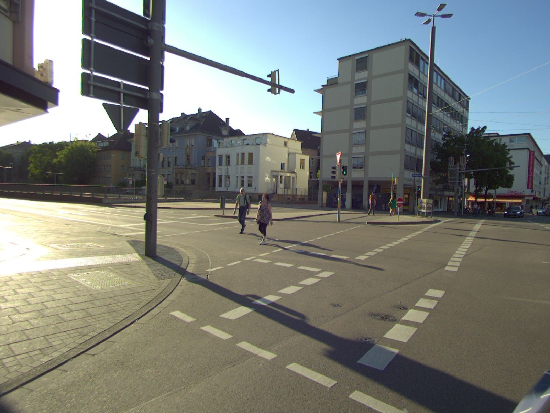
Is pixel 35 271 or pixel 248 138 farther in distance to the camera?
pixel 248 138

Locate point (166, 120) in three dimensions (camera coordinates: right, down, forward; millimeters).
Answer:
(-2615, -1994, 8272)

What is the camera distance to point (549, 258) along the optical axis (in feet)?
28.8

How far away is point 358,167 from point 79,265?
40.0 meters

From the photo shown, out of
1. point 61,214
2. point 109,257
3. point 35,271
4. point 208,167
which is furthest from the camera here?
point 208,167

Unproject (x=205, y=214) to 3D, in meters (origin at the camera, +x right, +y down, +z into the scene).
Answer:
(-4.53, 0.50, 22.39)

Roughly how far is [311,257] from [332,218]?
1246cm

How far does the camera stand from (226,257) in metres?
8.40

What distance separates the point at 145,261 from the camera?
767cm

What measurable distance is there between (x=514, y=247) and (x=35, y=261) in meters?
13.0

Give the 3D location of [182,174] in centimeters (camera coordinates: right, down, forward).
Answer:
(-1867, -613, 6884)

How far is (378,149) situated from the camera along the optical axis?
41.8 meters

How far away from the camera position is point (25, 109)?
26.1 feet

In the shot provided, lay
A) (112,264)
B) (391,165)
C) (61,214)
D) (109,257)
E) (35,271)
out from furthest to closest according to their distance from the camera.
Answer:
1. (391,165)
2. (61,214)
3. (109,257)
4. (112,264)
5. (35,271)

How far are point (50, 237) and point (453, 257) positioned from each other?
11.7m

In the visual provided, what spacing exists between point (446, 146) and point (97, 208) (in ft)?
137

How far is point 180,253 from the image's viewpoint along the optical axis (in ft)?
29.5

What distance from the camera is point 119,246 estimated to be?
31.5 feet

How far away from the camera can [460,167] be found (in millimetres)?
40021

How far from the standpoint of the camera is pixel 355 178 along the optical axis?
43938 millimetres

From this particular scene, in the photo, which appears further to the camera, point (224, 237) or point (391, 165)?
point (391, 165)

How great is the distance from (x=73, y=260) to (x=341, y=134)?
41.6 meters

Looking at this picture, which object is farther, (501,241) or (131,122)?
(501,241)
